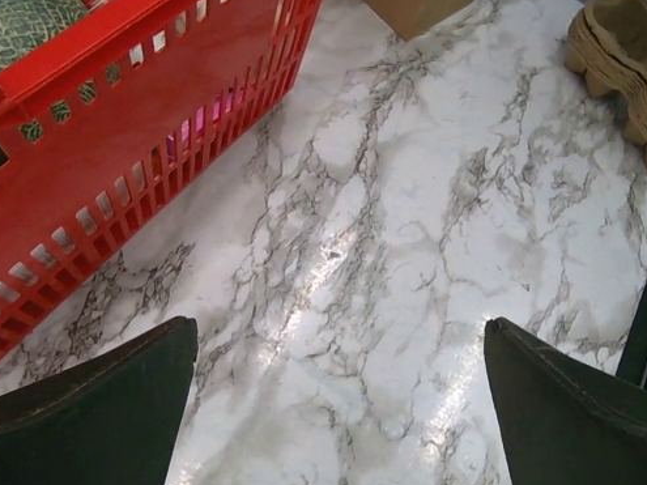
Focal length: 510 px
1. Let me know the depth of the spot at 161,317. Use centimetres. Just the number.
40.8
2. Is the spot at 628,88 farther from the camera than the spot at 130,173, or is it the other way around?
spot at 628,88
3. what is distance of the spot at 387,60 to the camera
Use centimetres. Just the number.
55.5
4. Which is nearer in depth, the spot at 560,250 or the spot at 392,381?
spot at 392,381
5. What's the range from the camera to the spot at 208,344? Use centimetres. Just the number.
40.4
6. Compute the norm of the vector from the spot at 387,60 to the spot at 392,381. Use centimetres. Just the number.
34.0
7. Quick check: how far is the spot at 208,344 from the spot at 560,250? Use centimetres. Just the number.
34.1
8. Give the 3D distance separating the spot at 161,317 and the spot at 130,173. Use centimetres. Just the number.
12.4
